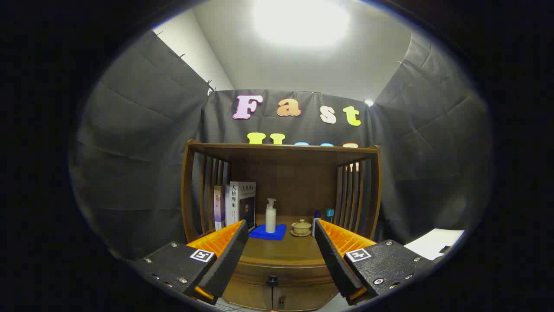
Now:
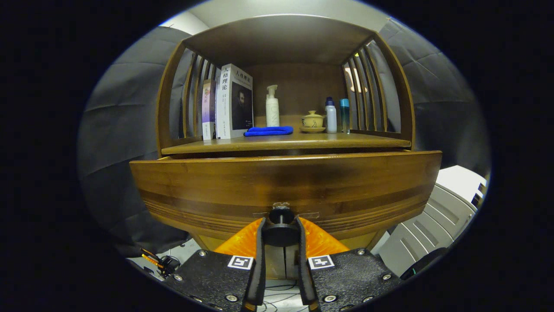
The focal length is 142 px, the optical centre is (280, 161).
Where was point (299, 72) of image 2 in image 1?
[297, 175]
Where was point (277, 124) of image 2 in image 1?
[273, 228]
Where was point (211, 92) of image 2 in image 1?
[221, 199]
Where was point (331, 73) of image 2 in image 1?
[326, 177]
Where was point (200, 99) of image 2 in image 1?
[212, 203]
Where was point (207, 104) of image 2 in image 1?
[219, 209]
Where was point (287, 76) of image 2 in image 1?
[286, 180]
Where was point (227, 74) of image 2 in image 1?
[236, 192]
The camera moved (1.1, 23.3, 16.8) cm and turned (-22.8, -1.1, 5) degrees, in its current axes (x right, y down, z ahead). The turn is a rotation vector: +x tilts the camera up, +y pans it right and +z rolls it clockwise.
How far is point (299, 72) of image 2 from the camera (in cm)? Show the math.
Match in image 1: (297, 175)
Lens distortion: too large to triangulate
Depth by eye ≈ 48.0 cm
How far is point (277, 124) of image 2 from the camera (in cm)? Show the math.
Match in image 1: (273, 228)
Lens distortion: too large to triangulate
Depth by eye ≈ 44.9 cm
